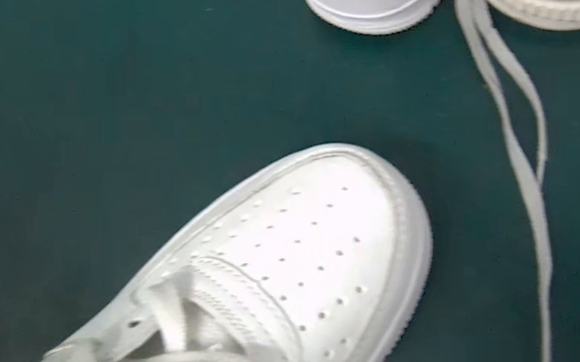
Which is further off, point 191,19 or point 545,1? Tell me briefly.
The more distant is point 191,19.
depth from camera for point 408,259
Roughly is fine. Tell me briefly.
18 centimeters.
Between point 43,207 and point 538,52, which is nearer the lens? Tell me briefly.
It looks like point 538,52 is nearer.
the camera and point 247,114 less than 10 centimeters apart? Write 1 for yes and 0 for no.
0
Say how far point 408,259 is from point 191,19. Roughly is fine. Tell me briefly.
approx 19 centimeters
In this picture, how far from the camera is point 434,152? Roughly is fine. Tell me briefly.
Approximately 23 centimeters.
Compute the norm of the vector from point 43,207 to point 247,114. Roughly is fine. Tell me briefly.
I get 12 centimeters.
